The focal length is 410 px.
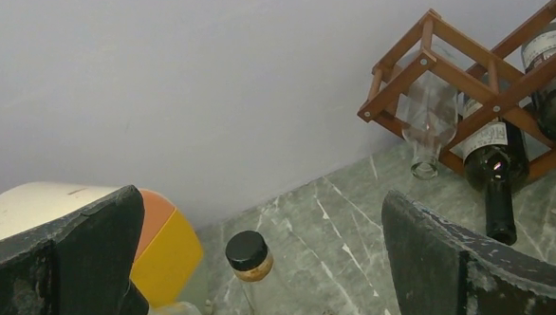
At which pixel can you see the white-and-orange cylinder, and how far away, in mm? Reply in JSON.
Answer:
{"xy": [161, 250], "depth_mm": 450}

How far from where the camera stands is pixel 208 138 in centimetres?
62.8

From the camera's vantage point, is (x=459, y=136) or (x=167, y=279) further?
(x=459, y=136)

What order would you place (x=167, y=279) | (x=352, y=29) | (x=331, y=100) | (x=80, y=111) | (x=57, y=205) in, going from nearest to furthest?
(x=57, y=205) < (x=167, y=279) < (x=80, y=111) < (x=352, y=29) < (x=331, y=100)

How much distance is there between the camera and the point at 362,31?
0.611 m

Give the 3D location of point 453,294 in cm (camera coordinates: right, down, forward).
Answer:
(3.8, 3.0, 8.9)

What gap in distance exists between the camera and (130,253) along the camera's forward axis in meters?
0.137

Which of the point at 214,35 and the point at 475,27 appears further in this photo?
the point at 475,27

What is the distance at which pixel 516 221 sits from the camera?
533 millimetres

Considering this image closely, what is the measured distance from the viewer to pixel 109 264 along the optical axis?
11.9 cm

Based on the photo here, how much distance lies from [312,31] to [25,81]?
0.390 m

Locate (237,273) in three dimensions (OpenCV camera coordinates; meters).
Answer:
(-0.028, 0.080, 0.285)

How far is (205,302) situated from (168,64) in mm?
319

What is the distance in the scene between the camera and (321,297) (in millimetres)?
530

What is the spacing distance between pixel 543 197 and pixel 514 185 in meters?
0.102

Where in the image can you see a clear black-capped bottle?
[248,254]

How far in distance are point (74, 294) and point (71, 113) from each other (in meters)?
0.519

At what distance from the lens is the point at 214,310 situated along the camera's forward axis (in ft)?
1.834

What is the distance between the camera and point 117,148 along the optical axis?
0.597 metres
